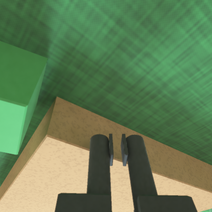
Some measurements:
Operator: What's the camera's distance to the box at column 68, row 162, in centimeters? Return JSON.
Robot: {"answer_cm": 11.2}
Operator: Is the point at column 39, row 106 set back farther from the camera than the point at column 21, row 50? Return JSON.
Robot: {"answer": true}
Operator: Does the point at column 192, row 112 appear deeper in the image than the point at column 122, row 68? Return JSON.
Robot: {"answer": true}
